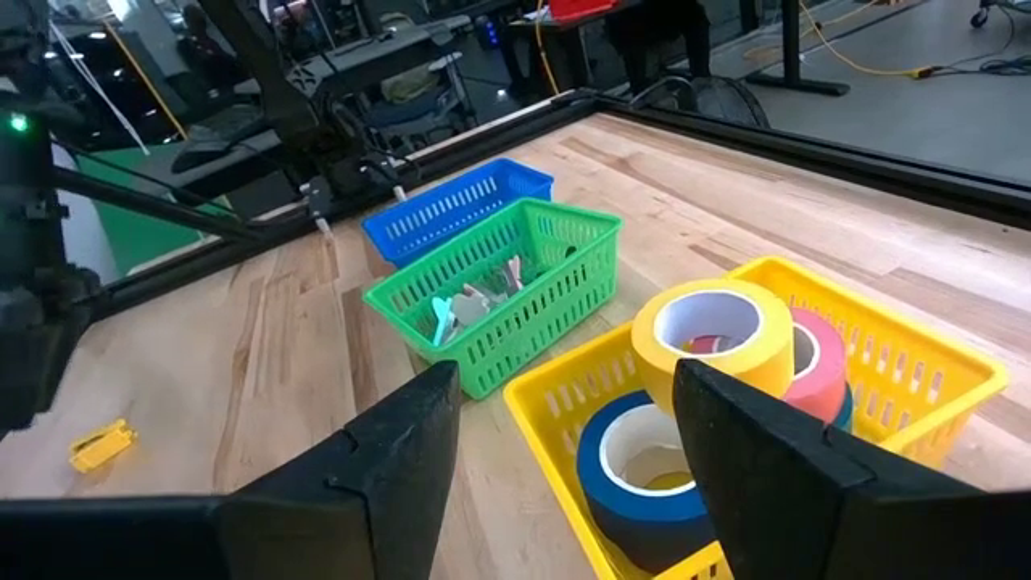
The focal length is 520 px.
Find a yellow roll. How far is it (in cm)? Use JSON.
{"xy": [732, 308], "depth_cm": 21.7}
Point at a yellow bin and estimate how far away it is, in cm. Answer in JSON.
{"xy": [922, 379], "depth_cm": 19.9}
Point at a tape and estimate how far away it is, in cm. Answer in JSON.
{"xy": [653, 521], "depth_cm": 17.1}
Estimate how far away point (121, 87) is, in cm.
287.0
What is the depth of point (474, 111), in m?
3.37
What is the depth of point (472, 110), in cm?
335.9
